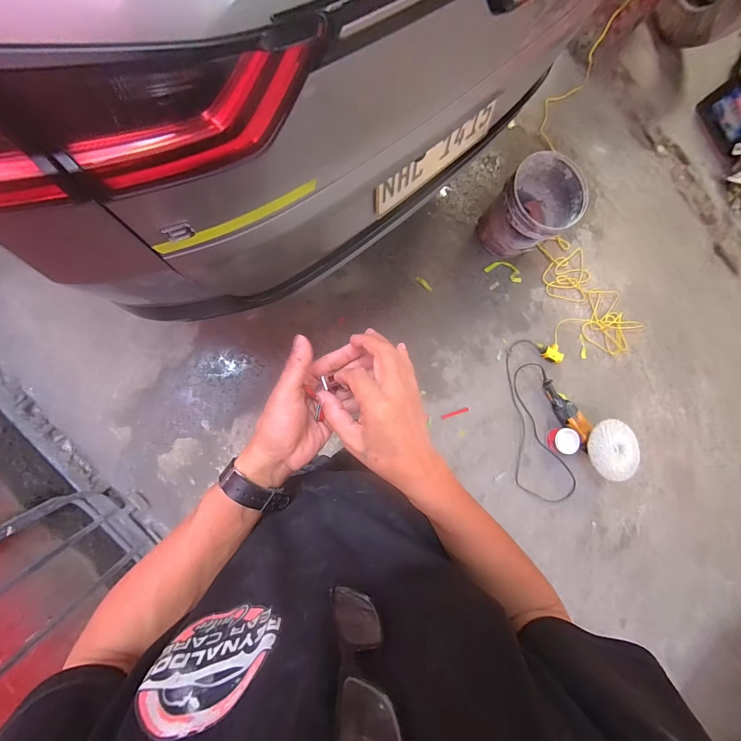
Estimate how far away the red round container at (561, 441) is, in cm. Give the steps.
Edge pixels: (545, 441), (581, 441)
Physical size ≈ 15.4 cm
Size in the image = 581 - 545 = 36 px
Focal length ≈ 330 px
Depth = focal length * physical size / size in the image = 330 * 15.4 / 36 = 141.2 cm
